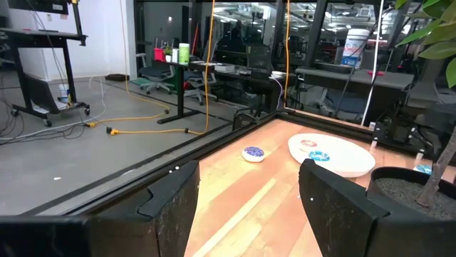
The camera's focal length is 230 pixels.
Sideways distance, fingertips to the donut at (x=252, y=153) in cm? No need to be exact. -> 4 cm to the right
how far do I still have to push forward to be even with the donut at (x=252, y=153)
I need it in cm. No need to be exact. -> Roughly 38 cm
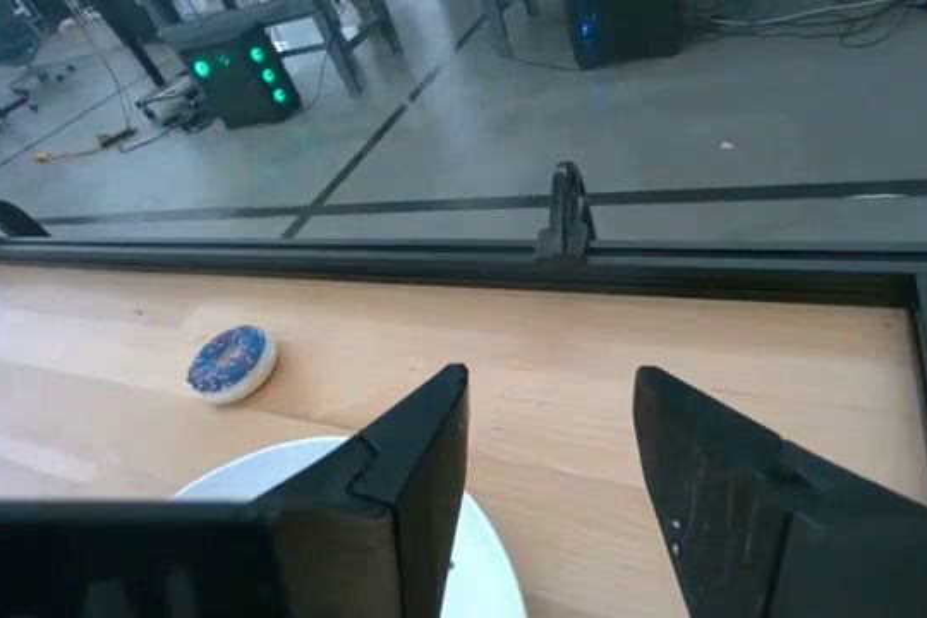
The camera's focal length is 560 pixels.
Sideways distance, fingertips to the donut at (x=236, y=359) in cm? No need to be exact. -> 16 cm to the left
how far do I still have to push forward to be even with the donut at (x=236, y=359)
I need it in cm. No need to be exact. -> Roughly 18 cm
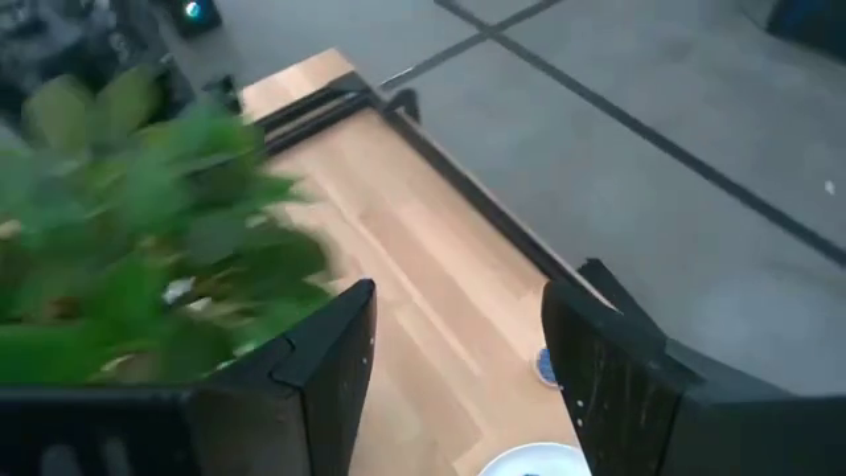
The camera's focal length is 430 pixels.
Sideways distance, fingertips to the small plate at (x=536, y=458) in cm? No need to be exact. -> 11 cm to the right
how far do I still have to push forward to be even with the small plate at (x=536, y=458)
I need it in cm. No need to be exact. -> Roughly 24 cm
